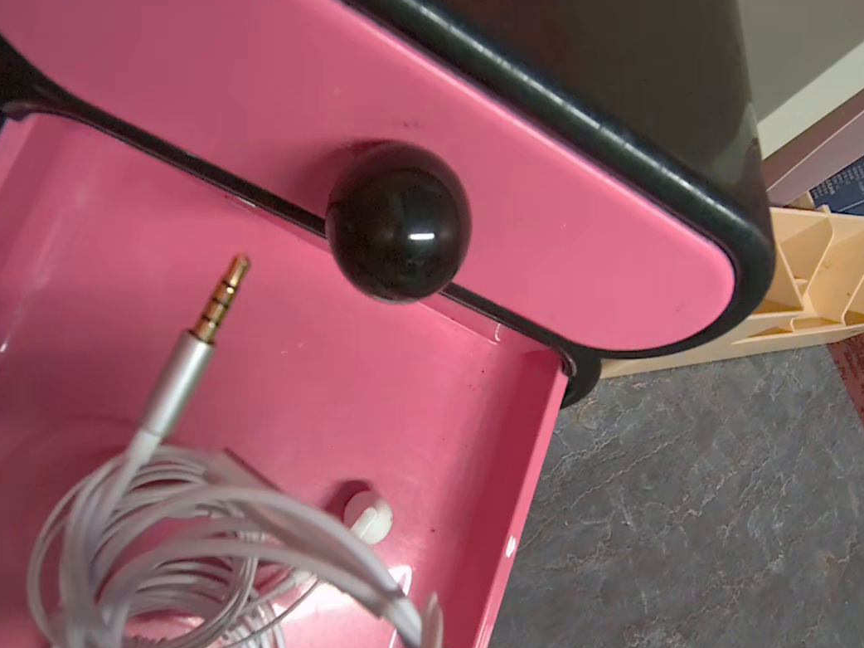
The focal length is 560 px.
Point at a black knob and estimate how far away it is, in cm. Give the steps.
Position in the image: (397, 220)
Edges: (335, 191), (464, 256)
Apparent size = sqrt((464 - 335)^2 + (256 - 191)^2) = 144 px
True size ≈ 2.8 cm
Distance from the camera = focal length * true size / apparent size = 560 * 2.8 / 144 = 10.9 cm
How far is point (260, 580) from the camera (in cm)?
17.3
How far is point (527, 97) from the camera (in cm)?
10.3
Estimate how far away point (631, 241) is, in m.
0.126
